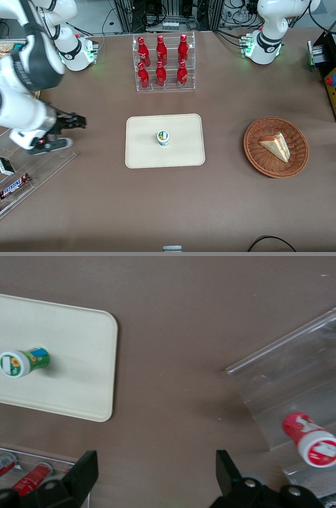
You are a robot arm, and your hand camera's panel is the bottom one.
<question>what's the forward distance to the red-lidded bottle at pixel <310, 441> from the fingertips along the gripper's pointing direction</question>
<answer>around 13.6 centimetres</answer>
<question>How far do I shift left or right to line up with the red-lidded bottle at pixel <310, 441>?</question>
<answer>right by 21.5 centimetres</answer>
